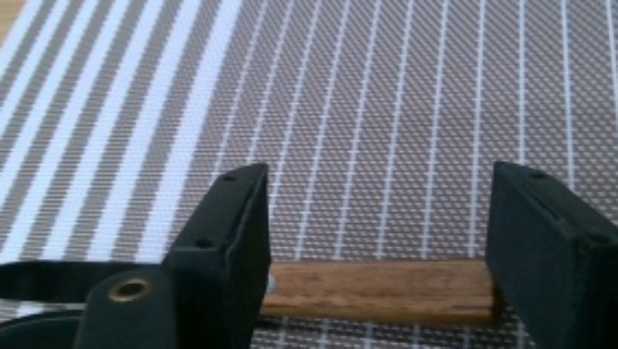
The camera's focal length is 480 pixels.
What's the depth of the surface at (367, 258) in this frame (cm)? Roughly is fine.
14cm
closer one? the surface at (551, 162) / the surface at (306, 53)
the surface at (551, 162)
Depth of the surface at (309, 347) from the viewer (cm)? Roughly is fine.
13cm
Is the surface at (605, 345) farther from the camera than the surface at (376, 273), or is it the other way around?
the surface at (376, 273)
